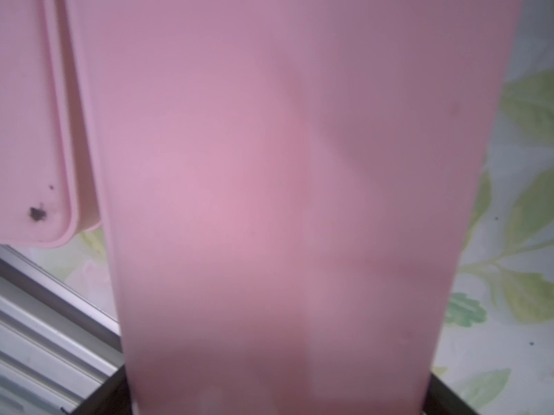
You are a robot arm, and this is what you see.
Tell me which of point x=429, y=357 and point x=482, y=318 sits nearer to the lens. point x=429, y=357
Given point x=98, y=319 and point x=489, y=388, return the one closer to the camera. point x=98, y=319
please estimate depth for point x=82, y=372 0.149 metres
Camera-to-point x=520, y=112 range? 0.119 metres
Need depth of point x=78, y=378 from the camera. 0.149 metres
